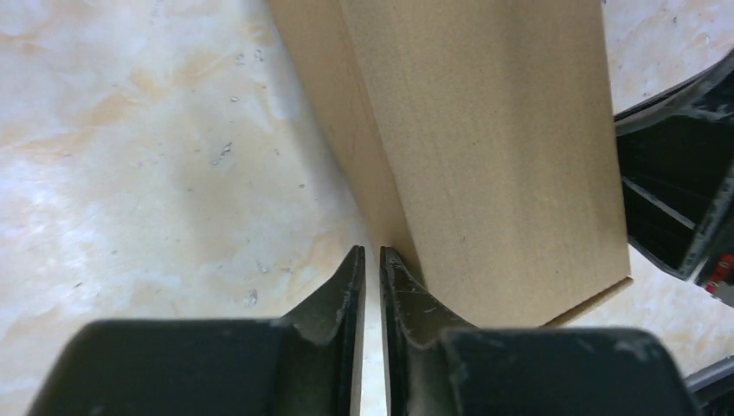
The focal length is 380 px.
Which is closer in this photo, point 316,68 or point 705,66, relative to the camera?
point 316,68

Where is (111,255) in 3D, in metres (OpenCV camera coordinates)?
(-0.102, 0.018, 0.143)

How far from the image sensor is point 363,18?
100mm

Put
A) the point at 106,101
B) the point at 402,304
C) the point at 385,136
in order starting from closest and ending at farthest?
1. the point at 402,304
2. the point at 385,136
3. the point at 106,101

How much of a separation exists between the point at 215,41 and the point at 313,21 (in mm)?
48

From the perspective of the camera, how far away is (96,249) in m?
0.141

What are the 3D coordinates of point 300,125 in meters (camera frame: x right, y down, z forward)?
(-0.030, -0.034, 0.155)

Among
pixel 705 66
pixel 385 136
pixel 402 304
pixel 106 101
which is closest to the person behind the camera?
pixel 402 304

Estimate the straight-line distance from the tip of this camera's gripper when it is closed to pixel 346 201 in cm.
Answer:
3.2

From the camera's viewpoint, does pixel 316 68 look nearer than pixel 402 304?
No

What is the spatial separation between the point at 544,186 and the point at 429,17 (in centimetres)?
7.1

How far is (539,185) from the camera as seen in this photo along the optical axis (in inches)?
5.21

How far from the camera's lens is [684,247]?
0.438 feet

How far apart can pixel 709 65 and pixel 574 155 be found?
0.168 m

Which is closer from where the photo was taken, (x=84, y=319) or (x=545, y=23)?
(x=545, y=23)

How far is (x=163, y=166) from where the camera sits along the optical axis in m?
0.142

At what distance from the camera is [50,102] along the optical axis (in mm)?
127

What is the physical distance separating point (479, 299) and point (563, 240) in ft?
0.133

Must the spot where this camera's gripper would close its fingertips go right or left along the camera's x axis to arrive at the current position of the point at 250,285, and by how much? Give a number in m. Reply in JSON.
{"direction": "left", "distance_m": 0.054}

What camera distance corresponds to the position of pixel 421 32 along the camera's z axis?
0.106 metres

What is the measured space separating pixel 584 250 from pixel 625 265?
25 millimetres

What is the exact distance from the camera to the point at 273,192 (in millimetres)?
158

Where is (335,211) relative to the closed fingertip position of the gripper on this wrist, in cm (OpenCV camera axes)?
(-1.7, -1.8, 1.9)

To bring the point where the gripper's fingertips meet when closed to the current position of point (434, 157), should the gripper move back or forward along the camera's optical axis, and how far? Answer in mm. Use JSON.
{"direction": "back", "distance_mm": 34}

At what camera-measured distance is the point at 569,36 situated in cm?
12.2

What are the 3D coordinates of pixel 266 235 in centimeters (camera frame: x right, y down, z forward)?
(-4.6, 1.2, 16.1)

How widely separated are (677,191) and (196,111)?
181 millimetres
